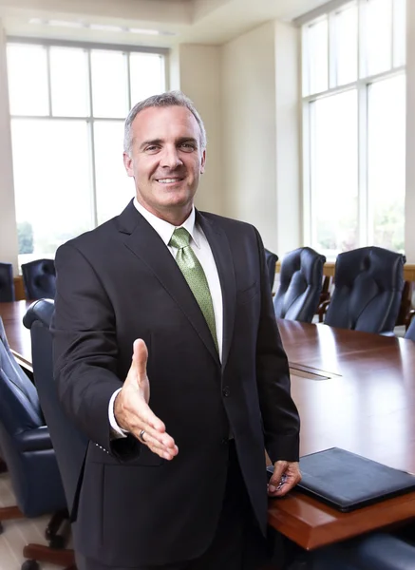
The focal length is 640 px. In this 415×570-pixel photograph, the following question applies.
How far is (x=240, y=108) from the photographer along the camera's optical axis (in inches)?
363

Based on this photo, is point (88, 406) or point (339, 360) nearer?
point (88, 406)

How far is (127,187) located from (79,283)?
8667 mm

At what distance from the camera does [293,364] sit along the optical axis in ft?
9.73

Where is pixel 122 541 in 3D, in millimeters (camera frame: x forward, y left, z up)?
(1278, 169, -511)

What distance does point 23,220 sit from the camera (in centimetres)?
913

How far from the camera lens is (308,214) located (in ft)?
29.0

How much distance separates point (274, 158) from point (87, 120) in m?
2.84

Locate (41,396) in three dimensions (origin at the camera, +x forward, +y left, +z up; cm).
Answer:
(159, 41, -28)

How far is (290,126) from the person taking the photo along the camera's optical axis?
28.4ft

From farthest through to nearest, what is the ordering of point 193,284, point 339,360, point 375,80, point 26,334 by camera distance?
point 375,80 > point 26,334 > point 339,360 > point 193,284

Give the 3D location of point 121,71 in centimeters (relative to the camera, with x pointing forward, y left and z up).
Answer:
(948, 128, 316)

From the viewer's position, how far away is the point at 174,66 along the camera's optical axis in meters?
9.54

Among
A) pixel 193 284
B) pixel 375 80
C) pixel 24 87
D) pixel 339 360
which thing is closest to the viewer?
pixel 193 284

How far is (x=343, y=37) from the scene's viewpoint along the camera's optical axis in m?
7.93

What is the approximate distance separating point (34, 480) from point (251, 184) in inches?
286

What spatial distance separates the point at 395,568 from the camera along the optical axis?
1223mm

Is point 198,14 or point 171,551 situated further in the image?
point 198,14

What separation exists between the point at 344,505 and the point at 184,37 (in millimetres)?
8731

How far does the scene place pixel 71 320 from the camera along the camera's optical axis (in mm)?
1247

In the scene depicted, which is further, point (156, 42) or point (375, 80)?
point (156, 42)

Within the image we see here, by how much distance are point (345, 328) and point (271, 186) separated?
4.73 metres

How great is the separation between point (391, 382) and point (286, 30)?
7.03m
